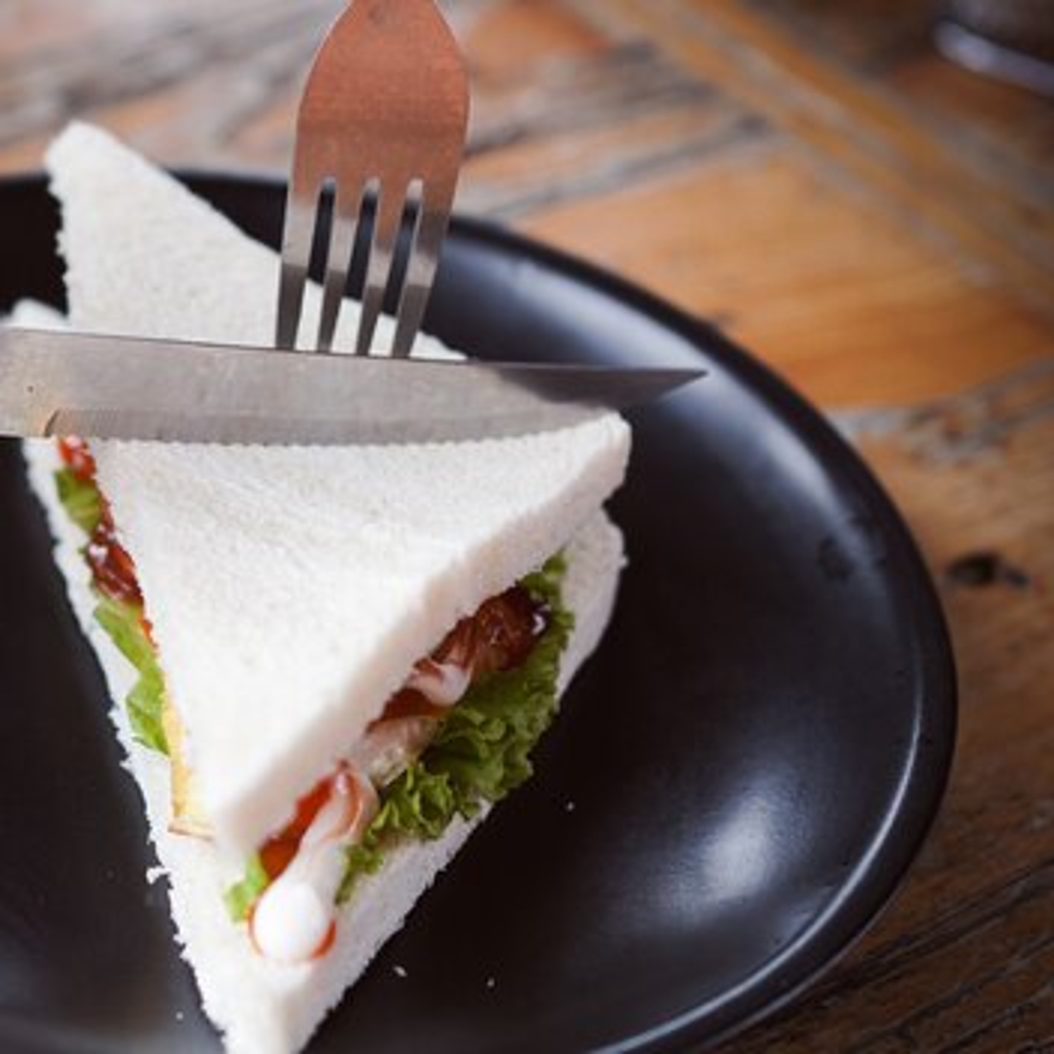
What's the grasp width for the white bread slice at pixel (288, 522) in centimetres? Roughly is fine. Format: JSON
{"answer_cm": 9}
